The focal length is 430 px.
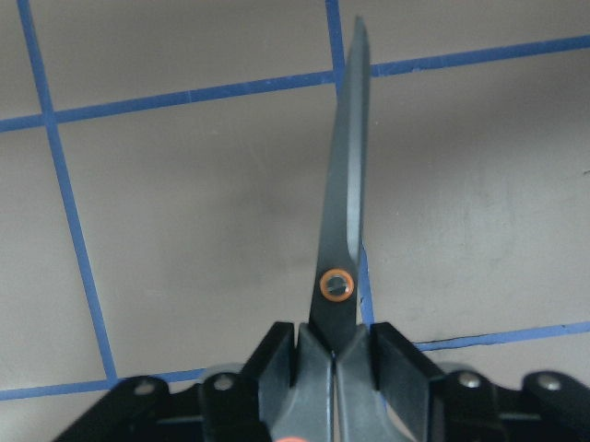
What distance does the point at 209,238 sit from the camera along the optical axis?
0.364m

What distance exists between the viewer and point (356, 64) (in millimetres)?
134

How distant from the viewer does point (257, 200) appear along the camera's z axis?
14.13 inches

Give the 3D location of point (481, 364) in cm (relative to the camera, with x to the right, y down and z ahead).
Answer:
(16.2, 12.8, 37.7)

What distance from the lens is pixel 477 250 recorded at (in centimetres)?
36.2

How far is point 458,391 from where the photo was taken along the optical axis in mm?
102

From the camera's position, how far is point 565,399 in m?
0.098

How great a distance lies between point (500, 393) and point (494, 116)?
0.292m

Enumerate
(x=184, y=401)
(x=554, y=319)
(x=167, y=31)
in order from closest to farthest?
1. (x=184, y=401)
2. (x=167, y=31)
3. (x=554, y=319)

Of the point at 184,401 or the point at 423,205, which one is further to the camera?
the point at 423,205

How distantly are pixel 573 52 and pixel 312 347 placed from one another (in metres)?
0.340

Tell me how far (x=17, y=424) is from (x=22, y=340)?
0.276 ft

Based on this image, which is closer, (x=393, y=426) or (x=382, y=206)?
(x=393, y=426)

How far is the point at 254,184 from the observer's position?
1.171 ft

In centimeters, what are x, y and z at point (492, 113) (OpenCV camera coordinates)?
(15.7, -8.6, 34.5)

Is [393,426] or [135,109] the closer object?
[393,426]

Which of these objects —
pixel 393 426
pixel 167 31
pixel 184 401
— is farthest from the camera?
pixel 167 31

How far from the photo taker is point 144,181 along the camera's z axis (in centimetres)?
35.8

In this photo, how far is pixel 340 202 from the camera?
0.139m

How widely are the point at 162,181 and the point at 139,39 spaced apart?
0.378 ft

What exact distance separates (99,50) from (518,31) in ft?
1.099

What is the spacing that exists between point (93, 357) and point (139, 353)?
42mm

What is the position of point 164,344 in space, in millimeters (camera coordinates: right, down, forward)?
(-120, 111, 379)
